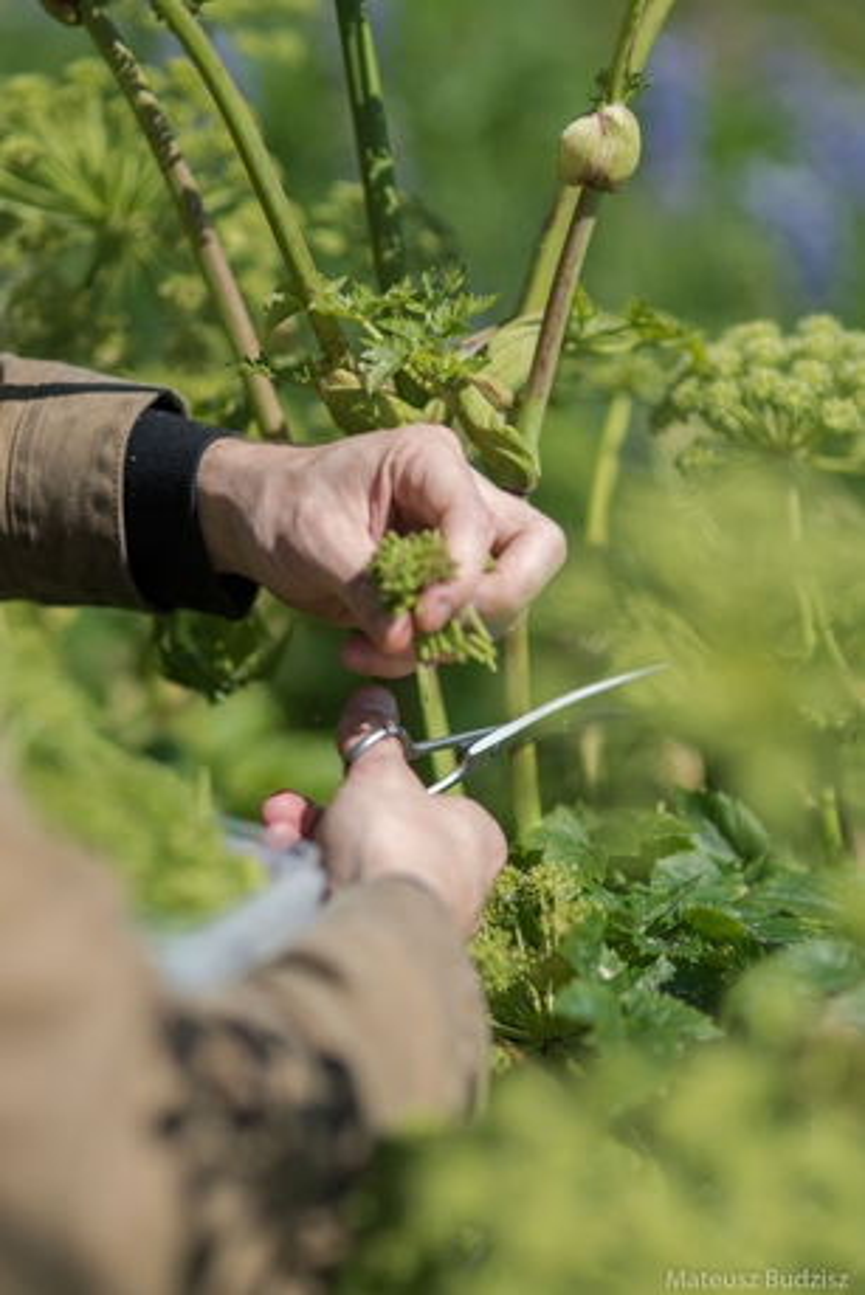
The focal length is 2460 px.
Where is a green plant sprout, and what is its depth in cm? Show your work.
Position in the image: (407, 595)
Opposite edges: (384, 536), (488, 668)
Apparent span = √((488 − 384)² + (668 − 536)²) = 168 px
Physical span ≈ 4.5 cm
Depth = focal length × physical span ÷ apparent span = 2460 × 4.5 ÷ 168 = 65.9 cm
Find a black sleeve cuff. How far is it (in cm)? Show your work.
Position in the image: (173, 519)
Opposite edges: (147, 409), (195, 609)
Apparent span = √((195 − 147)² + (609 − 409)²) = 206 px
Physical span ≈ 6.6 cm
Depth = focal length × physical span ÷ apparent span = 2460 × 6.6 ÷ 206 = 78.8 cm
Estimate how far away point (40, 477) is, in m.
0.805
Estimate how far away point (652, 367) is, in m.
0.913
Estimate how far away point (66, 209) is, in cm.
94.3
